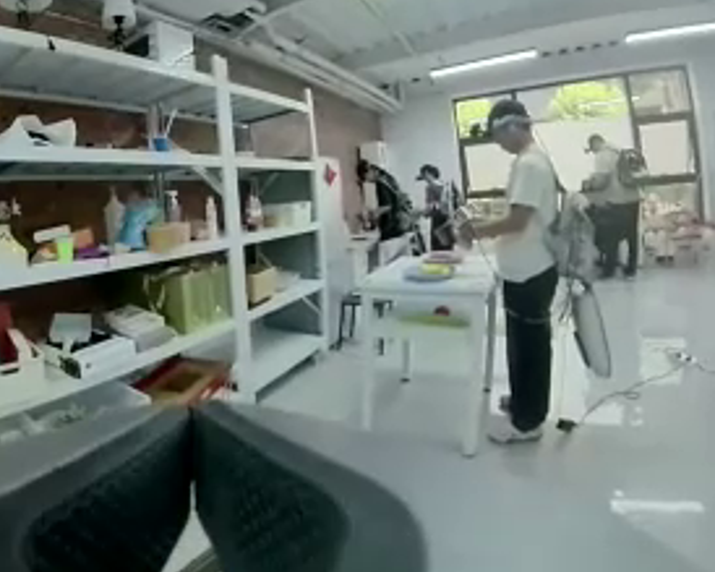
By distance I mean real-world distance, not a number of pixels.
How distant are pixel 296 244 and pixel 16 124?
2.23 m

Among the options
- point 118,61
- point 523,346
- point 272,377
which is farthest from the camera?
point 272,377

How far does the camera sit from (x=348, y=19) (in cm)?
341.7

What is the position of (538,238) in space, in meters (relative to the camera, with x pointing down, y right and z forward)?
(-0.173, 0.769, 1.738)

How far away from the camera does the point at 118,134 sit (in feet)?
5.92

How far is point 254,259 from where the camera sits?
2910 millimetres

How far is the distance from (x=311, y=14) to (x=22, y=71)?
2.85m

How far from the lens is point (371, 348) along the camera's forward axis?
1.99 meters

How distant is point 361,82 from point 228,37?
2.19 meters

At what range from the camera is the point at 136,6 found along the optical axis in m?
1.73

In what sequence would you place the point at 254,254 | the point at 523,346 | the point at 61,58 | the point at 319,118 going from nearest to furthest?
the point at 61,58 < the point at 523,346 < the point at 254,254 < the point at 319,118

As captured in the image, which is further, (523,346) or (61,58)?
(523,346)

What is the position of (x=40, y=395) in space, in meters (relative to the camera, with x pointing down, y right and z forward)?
(0.423, -0.986, 1.011)

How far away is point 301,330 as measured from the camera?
3156 mm

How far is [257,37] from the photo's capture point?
275.1 centimetres

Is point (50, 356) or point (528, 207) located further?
point (528, 207)

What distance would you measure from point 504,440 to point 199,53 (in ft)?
10.30

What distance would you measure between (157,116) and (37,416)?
1.79 m

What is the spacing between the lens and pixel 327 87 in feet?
14.25

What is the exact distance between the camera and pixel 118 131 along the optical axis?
180.2 cm

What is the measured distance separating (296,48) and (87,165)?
8.055 ft

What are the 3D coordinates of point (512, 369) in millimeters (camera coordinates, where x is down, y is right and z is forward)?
(395, 738, 1990)

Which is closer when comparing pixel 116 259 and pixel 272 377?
pixel 116 259
